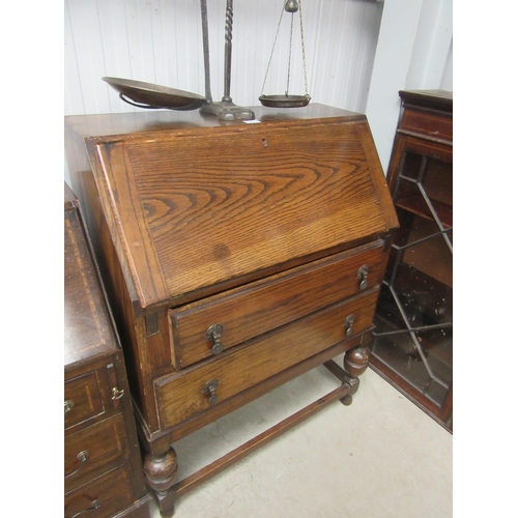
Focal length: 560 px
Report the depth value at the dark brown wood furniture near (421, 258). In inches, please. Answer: 81.4
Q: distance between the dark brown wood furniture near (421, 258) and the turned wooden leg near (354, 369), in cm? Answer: 49.4
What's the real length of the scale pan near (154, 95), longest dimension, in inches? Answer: 10.0
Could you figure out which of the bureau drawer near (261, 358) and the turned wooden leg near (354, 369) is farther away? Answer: turned wooden leg
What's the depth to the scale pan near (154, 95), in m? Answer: 1.335
